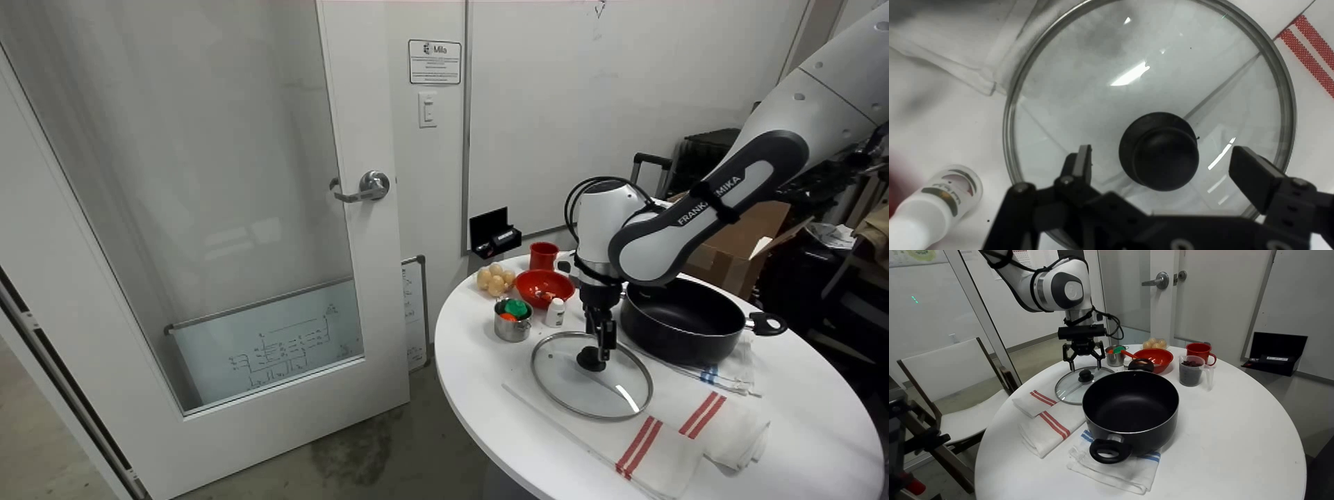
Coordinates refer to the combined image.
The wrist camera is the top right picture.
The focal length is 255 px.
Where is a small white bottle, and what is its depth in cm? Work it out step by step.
Position in the image: (941, 205)
Opposite edges: (915, 191), (949, 231)
Size in pixels = √((949 − 915)² + (231 − 191)²) = 52 px
True size ≈ 3.7 cm
Depth = focal length × true size ÷ size in pixels = 255 × 3.7 ÷ 52 = 18.1 cm
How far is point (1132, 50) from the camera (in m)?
0.212
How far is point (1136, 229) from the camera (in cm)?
8.1
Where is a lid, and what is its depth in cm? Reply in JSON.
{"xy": [1145, 100], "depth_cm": 22.1}
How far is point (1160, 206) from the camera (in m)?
0.243
